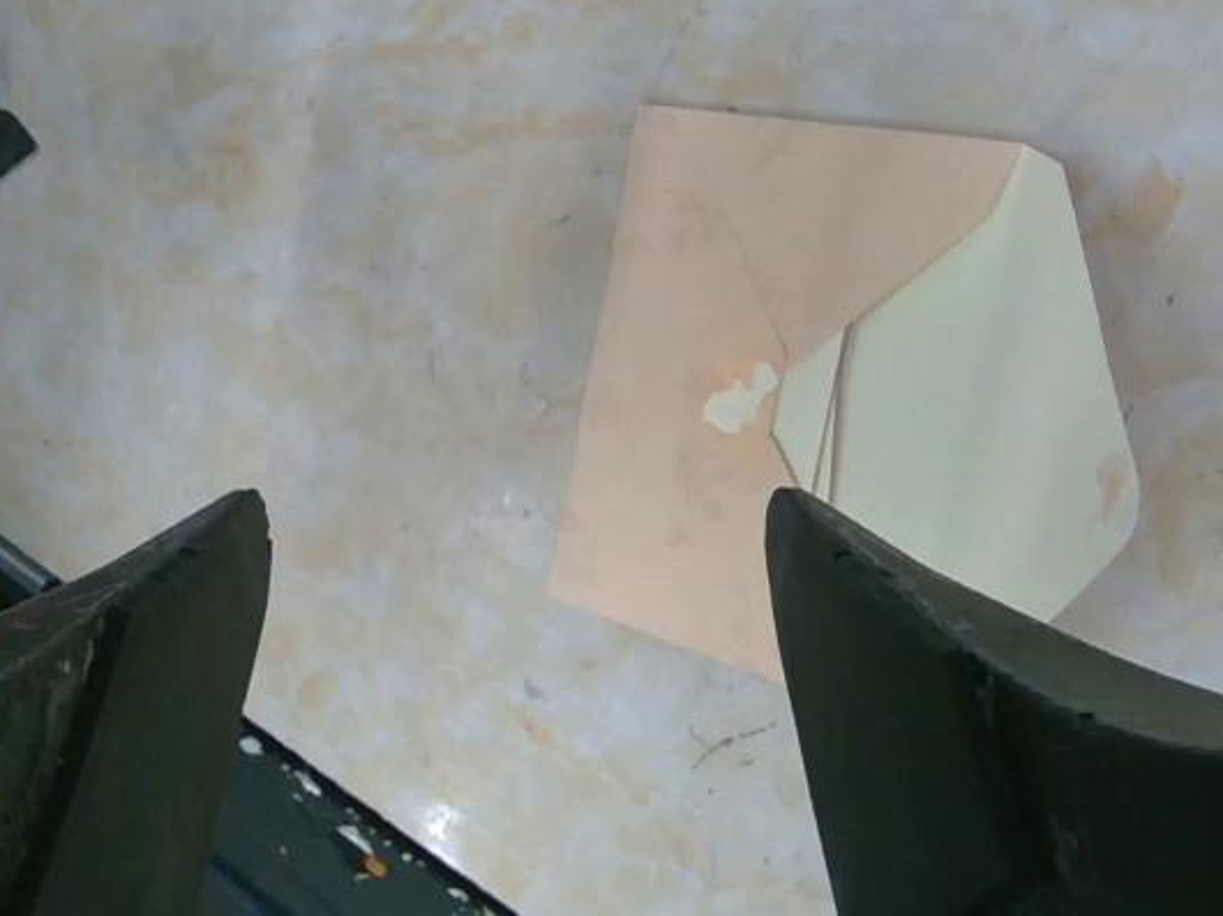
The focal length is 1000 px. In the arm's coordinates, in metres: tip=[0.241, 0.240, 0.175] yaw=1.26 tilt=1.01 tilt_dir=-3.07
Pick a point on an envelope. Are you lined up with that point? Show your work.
Envelope: pixel (850, 351)
Going straight down, the gripper lands at: (809, 460)
Error right in the image ≈ 0.011 m
Error up in the image ≈ 0.031 m
Image right, in the arm's axes = (cos(yaw), sin(yaw)) = (cos(1.26), sin(1.26)) = (0.306, 0.952)
Image up, in the arm's axes = (-sin(yaw), cos(yaw)) = (-0.952, 0.306)
Move = error right * image right + error up * image up = 0.011 * (0.306, 0.952) + 0.031 * (-0.952, 0.306) = (-0.026, 0.020) m
New position = tip + move = (0.241, 0.240) + (-0.026, 0.020) = (0.215, 0.260) m
Length of the move = sqrt((-0.026)^2 + 0.020^2) = 0.033 m
Lined up (within 0.02 m)? 0.033 >= 0.02, so no
